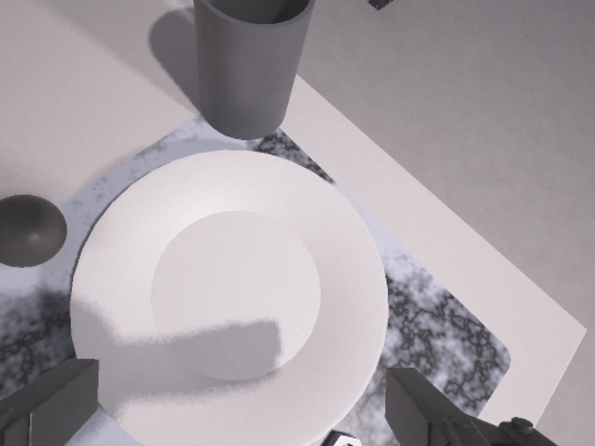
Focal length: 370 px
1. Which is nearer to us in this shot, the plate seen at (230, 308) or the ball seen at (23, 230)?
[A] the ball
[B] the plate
A
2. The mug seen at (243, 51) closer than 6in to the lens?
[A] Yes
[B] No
B
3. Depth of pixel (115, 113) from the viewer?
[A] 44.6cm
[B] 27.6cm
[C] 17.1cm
B
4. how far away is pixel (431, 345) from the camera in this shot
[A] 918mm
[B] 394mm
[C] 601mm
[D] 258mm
D
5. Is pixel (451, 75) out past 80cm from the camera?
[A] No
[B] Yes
B
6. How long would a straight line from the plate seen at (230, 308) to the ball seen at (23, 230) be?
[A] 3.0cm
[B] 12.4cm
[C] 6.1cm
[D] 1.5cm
B
